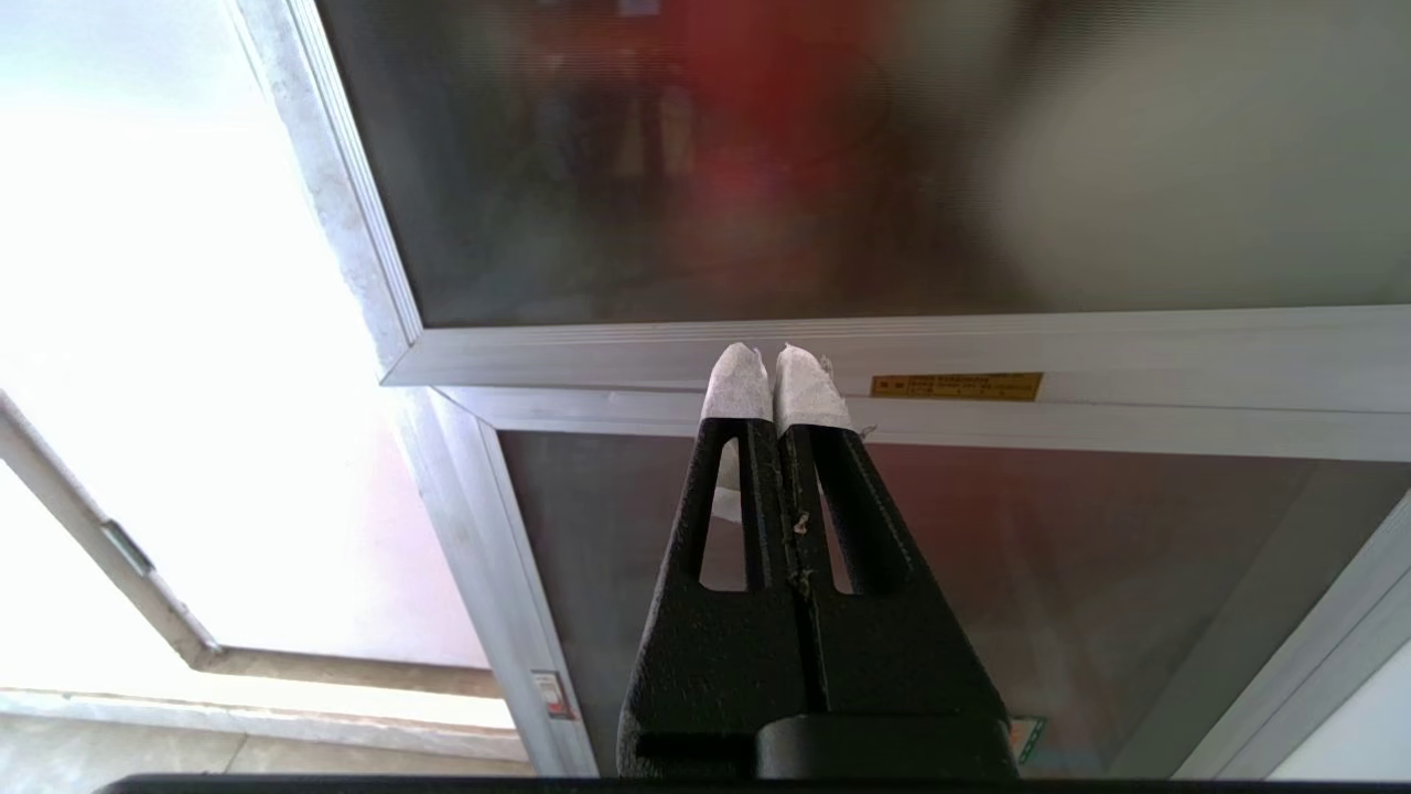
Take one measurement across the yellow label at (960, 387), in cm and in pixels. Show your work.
Real size ≈ 8.8 cm
Opposite edges: (870, 390), (1039, 386)
Size in the image = √((1039 − 870)² + (390 − 386)²) = 169 px
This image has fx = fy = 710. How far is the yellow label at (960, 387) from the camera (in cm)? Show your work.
Depth = focal length × real size / size in the image = 710 × 8.8 / 169 = 37.0 cm
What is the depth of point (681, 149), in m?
0.330
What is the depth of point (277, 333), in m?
0.694
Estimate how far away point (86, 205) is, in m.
0.628
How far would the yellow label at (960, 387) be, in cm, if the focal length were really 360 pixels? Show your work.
Depth = focal length × real size / size in the image = 360 × 8.8 / 169 = 18.7 cm
